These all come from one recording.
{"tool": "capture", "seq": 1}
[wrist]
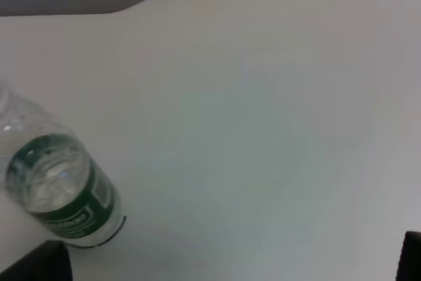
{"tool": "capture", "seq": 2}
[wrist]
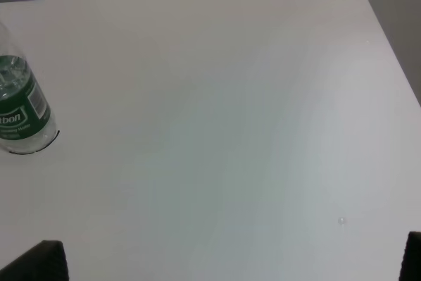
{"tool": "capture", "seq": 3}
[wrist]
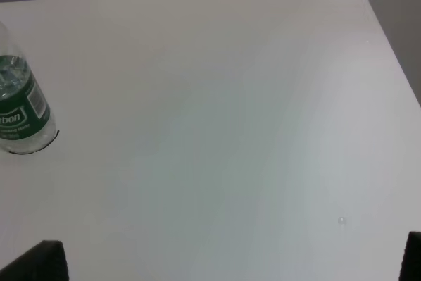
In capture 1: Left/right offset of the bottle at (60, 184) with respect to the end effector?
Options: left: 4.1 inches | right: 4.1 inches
left: 4.1 inches
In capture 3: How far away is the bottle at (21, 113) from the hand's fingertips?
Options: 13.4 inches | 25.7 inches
13.4 inches
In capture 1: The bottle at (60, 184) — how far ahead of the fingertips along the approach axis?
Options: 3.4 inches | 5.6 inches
5.6 inches
